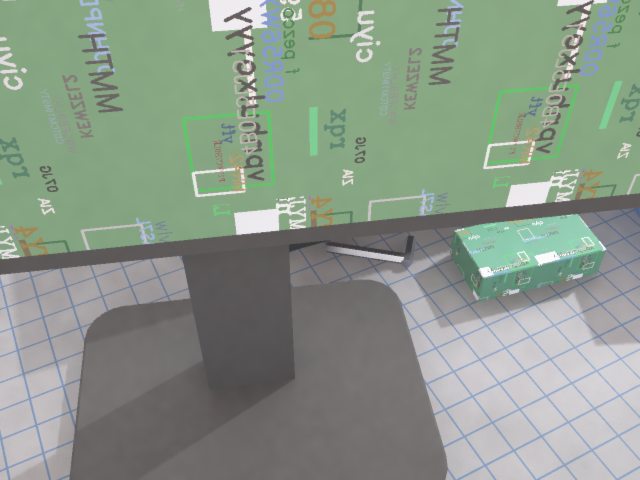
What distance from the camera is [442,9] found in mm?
270

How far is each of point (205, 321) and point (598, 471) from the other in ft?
0.818

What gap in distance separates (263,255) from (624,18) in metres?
0.199

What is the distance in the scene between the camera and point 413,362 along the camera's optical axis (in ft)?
1.510

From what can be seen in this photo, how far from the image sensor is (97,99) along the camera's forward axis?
276mm

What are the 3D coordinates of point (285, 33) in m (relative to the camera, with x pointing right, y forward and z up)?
(-0.013, 0.267, 0.079)

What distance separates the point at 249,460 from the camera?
1.352ft

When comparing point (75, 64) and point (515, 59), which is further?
point (515, 59)

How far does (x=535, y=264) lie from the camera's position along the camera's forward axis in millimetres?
498

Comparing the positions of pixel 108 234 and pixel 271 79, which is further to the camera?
pixel 108 234

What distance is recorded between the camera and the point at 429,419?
431 mm

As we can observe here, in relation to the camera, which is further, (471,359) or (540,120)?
(471,359)

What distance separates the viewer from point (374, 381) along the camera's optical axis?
1.477ft

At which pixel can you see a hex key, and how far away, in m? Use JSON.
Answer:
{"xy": [377, 253], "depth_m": 0.533}

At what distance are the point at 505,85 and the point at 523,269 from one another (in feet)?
0.737

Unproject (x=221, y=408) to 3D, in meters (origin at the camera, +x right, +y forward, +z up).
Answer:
(-0.061, 0.436, -0.105)

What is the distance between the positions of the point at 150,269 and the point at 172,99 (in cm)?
27.2

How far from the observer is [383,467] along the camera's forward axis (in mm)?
409
